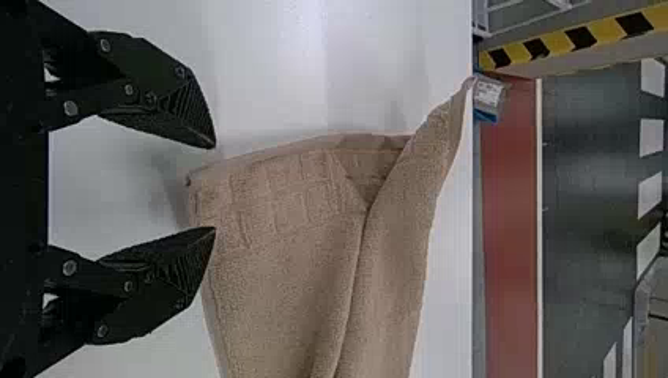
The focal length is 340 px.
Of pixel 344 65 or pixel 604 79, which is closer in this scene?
pixel 344 65

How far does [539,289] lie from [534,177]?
35.45 inches

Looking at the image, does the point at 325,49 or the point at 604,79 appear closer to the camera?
the point at 325,49

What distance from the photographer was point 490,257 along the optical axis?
2.124 meters

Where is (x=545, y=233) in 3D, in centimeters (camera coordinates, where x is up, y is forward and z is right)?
(-37.2, 272.2, 170.1)

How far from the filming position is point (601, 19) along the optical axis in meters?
1.495

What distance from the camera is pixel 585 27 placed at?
5.073ft

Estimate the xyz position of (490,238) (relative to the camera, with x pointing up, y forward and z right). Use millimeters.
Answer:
(-318, 2116, 975)

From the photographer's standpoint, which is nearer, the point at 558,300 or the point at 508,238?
the point at 508,238

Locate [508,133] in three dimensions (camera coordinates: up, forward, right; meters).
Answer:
(0.358, 2.228, 1.141)

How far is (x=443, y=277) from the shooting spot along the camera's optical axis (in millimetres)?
389

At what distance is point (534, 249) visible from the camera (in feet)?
8.495

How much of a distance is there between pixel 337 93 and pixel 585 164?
12.916ft

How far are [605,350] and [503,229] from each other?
3299 mm

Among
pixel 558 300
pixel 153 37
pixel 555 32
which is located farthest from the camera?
pixel 558 300

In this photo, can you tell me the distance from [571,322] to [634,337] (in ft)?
9.329

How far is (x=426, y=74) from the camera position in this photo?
1.164 ft

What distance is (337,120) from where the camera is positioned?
286 mm

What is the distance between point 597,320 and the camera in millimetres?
3805

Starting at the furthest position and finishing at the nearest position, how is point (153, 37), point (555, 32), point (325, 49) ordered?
point (555, 32), point (325, 49), point (153, 37)

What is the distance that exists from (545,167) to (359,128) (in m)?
2.889

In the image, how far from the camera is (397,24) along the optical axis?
0.326 m

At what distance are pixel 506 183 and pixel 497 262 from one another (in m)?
0.519
